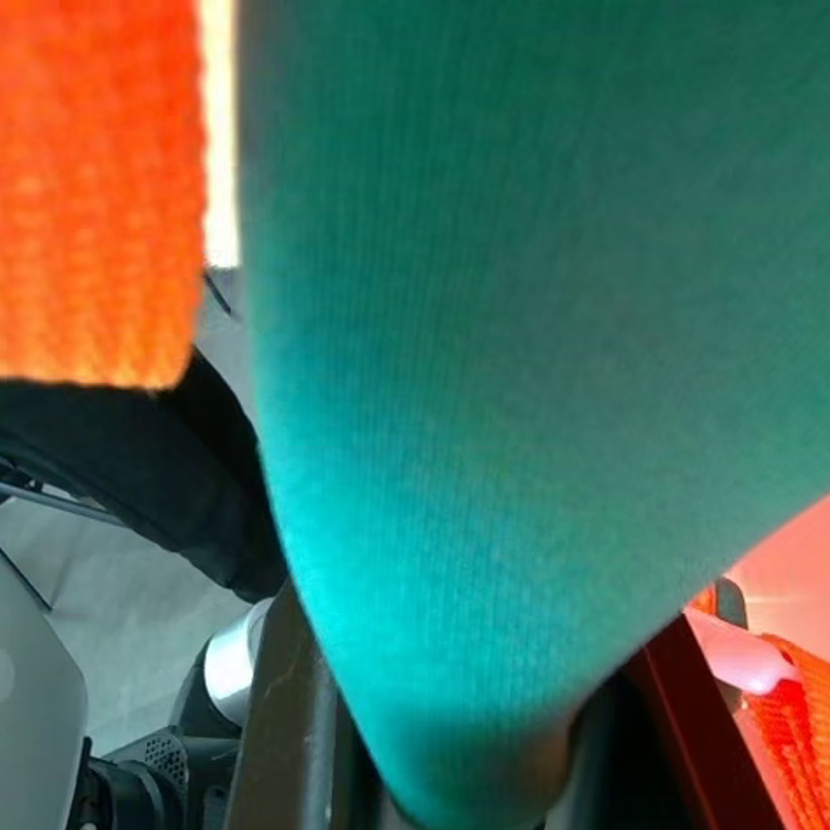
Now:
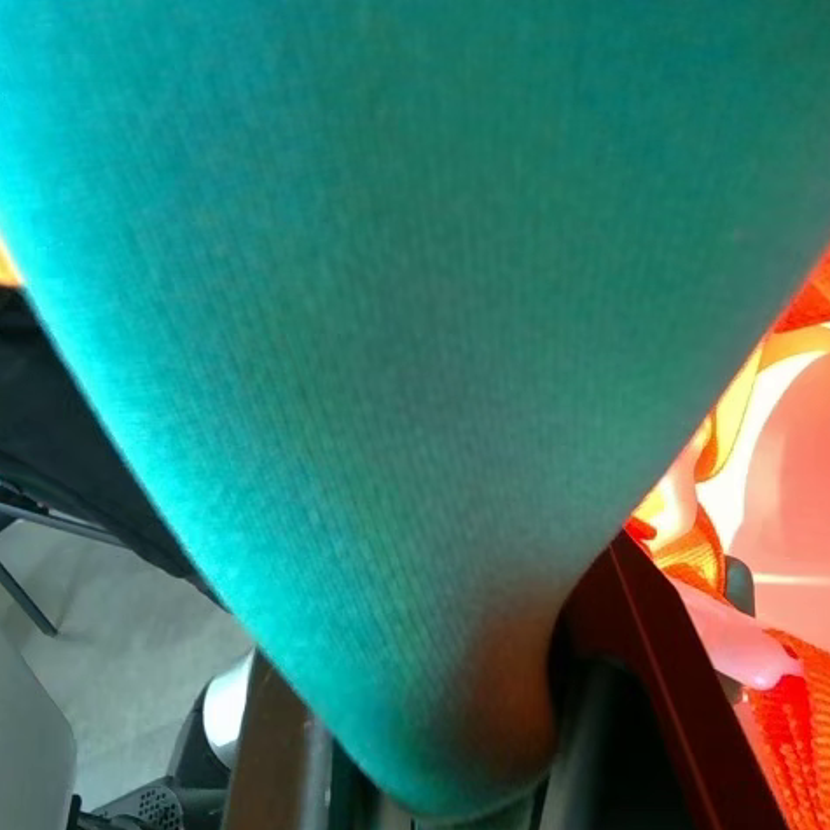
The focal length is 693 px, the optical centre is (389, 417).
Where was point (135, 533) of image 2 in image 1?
[130, 509]
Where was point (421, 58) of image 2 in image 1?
out of view
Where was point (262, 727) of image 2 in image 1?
on the gripper
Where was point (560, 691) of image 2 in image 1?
on the gripper
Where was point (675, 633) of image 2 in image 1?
on the gripper
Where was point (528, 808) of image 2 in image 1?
on the gripper
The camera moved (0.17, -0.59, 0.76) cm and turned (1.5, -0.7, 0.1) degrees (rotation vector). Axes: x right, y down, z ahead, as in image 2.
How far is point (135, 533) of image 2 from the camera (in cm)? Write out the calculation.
Match in image 1: (130, 509)
Lens distortion: small
Without the rotation = (130, 509) rotated by (-1.5, 0.7, -0.1) degrees = (139, 528)
Shift in y = 528 - 533 = -5 px, too small to triangulate
Depth ≈ 70.9 cm
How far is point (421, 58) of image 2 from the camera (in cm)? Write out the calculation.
Match in image 1: out of view, so can't triangulate
Depth ≈ 4.0 cm
